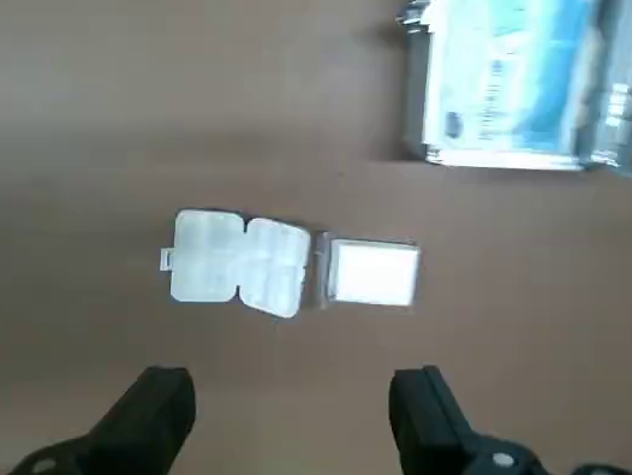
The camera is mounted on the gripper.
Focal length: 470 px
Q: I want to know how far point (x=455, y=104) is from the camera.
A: Estimated at 16.7 inches.
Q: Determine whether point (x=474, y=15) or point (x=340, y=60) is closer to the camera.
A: The closer one is point (x=474, y=15).
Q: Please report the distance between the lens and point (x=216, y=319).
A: Roughly 22.6 inches from the viewpoint.
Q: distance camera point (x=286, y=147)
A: It's 20.3 inches away.
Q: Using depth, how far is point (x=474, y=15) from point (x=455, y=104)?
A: About 3.0 inches.
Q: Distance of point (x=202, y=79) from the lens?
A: Somewhere near 19.5 inches.
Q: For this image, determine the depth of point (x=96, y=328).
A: It's 22.8 inches away.
